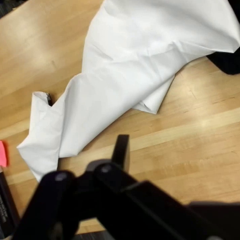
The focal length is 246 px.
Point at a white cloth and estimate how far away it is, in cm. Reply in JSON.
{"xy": [126, 72], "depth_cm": 50.1}
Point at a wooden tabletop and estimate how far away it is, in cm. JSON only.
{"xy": [207, 149], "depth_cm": 50.5}
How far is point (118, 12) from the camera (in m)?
0.513
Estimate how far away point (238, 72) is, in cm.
44.6
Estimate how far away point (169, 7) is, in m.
0.410
